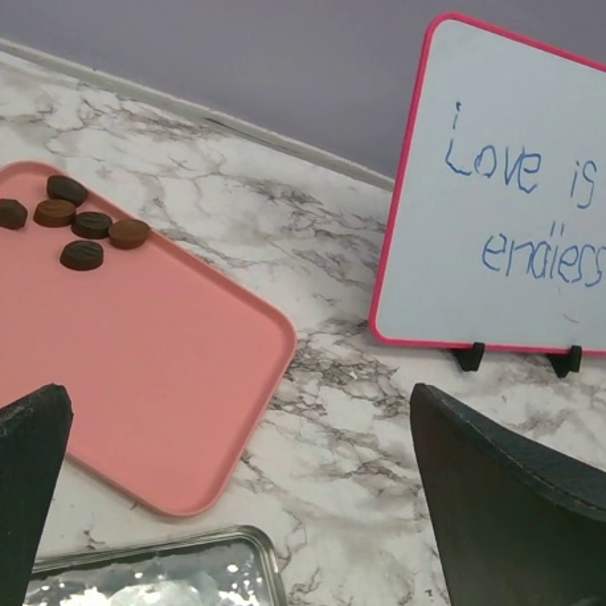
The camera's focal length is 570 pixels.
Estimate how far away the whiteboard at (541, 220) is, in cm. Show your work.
Physical span: about 29.6 cm
Edges: (514, 350), (577, 59)
Apparent span = sqrt((577 - 514)^2 + (350 - 59)^2) = 298 px
Depth = focal length * physical span / apparent span = 570 * 29.6 / 298 = 56.6 cm
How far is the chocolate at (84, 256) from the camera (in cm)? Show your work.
Physical span: about 3.5 cm
Edges: (60, 256), (102, 256)
Apparent span = 102 - 60 = 42 px
Depth = focal length * physical span / apparent span = 570 * 3.5 / 42 = 47.5 cm
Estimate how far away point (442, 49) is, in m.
0.496
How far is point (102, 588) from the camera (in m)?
0.358
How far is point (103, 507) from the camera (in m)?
0.389
